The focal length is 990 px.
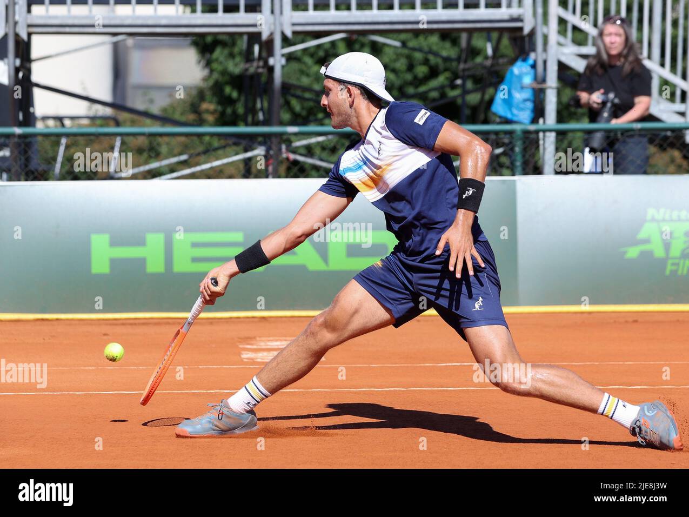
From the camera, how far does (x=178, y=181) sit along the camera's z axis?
11106 mm

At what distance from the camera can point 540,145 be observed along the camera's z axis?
11.9 m

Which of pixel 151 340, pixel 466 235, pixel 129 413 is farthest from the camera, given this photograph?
pixel 151 340

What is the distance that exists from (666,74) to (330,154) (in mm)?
10785

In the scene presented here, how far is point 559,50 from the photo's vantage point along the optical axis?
13592 mm

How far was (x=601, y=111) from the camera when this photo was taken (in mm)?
11771

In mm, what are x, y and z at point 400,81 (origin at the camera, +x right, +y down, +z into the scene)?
(1656, -5249, 29581)

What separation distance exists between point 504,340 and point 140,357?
475cm

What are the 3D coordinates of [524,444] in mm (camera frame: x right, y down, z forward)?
(1008, 1036, 5553)

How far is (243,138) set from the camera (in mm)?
16716

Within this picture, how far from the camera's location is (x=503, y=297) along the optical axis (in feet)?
37.2

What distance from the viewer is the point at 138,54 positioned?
48700 millimetres

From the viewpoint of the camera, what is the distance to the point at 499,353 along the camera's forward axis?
16.6ft

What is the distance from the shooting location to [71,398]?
23.1 ft

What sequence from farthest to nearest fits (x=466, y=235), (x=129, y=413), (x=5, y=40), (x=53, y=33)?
(x=5, y=40)
(x=53, y=33)
(x=129, y=413)
(x=466, y=235)

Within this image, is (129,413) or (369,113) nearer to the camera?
(369,113)

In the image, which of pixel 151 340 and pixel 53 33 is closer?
pixel 151 340

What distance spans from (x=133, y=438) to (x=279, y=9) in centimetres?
812

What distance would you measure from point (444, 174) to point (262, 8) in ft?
26.3

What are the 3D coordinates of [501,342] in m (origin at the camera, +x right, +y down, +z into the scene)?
(0.80, 0.43, 5.08)

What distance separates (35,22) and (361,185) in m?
8.46

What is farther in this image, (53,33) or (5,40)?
(5,40)
